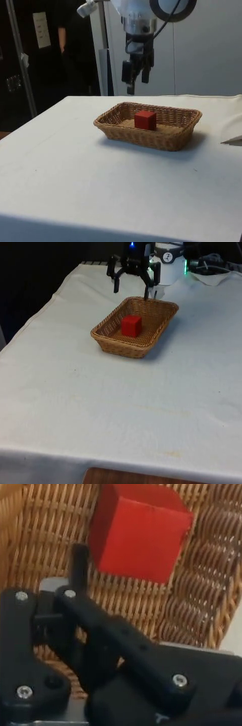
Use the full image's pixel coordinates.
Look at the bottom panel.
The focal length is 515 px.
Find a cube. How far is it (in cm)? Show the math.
Pixel: (140, 526)
Edge pixels: (127, 576), (152, 484)
Apparent size = √((152 - 127)² + (576 - 484)²) = 95 px
True size ≈ 6.3 cm
Distance from the camera = focal length · true size / apparent size = 515 · 6.3 / 95 = 34.2 cm
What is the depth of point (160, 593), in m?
0.407
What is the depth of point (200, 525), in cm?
37.5
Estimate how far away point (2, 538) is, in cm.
34.3
